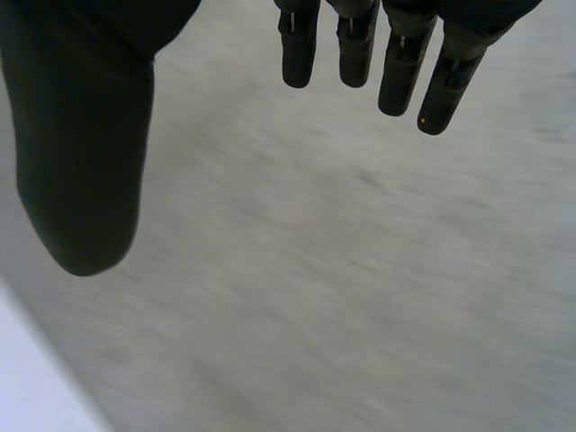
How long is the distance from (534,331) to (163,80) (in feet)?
2.554

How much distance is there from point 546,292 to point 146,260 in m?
0.637

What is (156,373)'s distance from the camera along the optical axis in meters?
0.550

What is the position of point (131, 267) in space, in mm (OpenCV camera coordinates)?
(-262, 93, 604)

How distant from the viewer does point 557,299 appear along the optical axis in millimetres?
524

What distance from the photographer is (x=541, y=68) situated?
25.01 inches

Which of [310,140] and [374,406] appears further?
[310,140]

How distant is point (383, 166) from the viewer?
0.612 meters

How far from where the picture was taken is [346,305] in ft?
1.809

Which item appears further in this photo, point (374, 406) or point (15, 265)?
point (15, 265)

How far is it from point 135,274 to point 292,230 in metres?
0.276

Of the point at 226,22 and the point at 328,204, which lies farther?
the point at 226,22

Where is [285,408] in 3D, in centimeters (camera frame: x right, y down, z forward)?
(0.1, 28.7, 51.8)

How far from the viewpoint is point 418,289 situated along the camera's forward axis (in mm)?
548

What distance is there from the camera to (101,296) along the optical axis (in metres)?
0.595

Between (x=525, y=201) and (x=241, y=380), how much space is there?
0.532 m

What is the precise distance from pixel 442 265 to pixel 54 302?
0.646 metres

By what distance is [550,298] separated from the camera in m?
0.525

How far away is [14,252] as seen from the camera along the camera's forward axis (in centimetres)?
63.5

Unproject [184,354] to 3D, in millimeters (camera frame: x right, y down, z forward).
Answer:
(-157, 221, 554)

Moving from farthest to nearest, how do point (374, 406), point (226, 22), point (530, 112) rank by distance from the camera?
point (226, 22), point (530, 112), point (374, 406)

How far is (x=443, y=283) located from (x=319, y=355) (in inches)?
8.70

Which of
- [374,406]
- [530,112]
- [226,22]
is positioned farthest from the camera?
[226,22]
